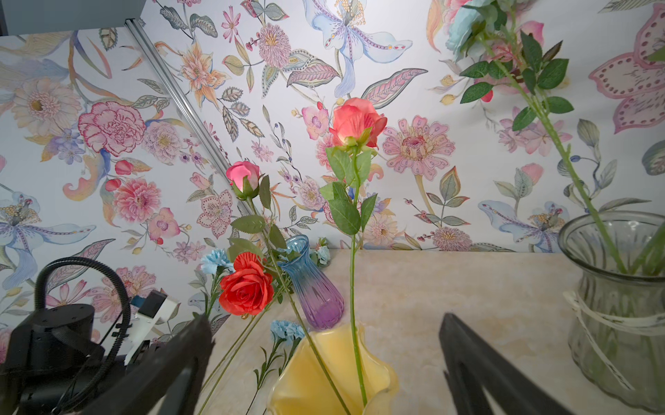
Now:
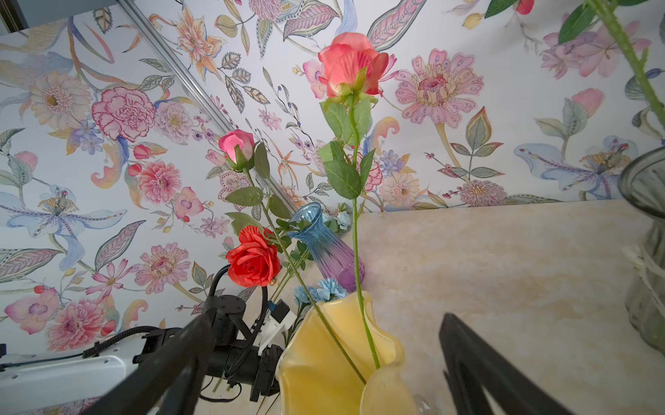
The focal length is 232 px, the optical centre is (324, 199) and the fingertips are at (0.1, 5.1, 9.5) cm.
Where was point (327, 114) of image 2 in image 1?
[331, 159]
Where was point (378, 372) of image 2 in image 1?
[375, 397]
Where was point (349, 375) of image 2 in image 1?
[336, 408]
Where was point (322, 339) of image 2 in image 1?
[312, 371]
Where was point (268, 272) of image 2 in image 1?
[261, 300]
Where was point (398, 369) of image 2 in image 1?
[391, 396]
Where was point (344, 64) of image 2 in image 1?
[352, 122]
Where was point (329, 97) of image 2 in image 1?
[336, 145]
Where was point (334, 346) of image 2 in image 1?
[323, 378]
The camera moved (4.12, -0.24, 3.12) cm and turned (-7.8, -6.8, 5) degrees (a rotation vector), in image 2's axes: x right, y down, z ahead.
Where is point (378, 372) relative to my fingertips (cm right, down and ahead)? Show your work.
Same point in image 1: (375, 397)
Lens distortion: small
Corrected for the turn = (375, 397) rotated by (7.8, 6.8, -5) degrees = (413, 348)
Disparity in x = 413 - 378 = 35 px
Pixels from centre = 413 - 324 = 89 px
Depth = (focal length * move right - pixels from centre * move ahead) / disparity = (232 * 4.12 - 89 * 3.12) / 35 = (955.84 - 277.68) / 35 = 678.16 / 35 = 19.4 cm
Right of the camera ~ 4.5 cm
Down from the camera ~ 13.5 cm
From the fingertips = (right, down, depth) - fingertips = (4.5, 13.5, 19.4) - (0.1, 5.1, 9.5) = (4.4, 8.4, 9.9) cm
Between the fingers? no
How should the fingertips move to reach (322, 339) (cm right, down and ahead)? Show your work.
Same point in image 1: (312, 371)
Lens distortion: small
Corrected for the turn = (312, 371) rotated by (7.8, 6.8, -5) degrees = (352, 326)
Disparity in x = 352 - 322 = 30 px
Pixels from centre = 352 - 324 = 28 px
Depth = (focal length * move right - pixels from centre * move ahead) / disparity = (232 * 4.12 - 28 * 3.12) / 30 = (955.84 - 87.36) / 30 = 868.48 / 30 = 28.9 cm
Right of the camera ~ -0.3 cm
Down from the camera ~ 16.3 cm
From the fingertips = (right, down, depth) - fingertips = (-0.3, 16.3, 28.9) - (0.1, 5.1, 9.5) = (-0.4, 11.2, 19.4) cm
Between the fingers? no
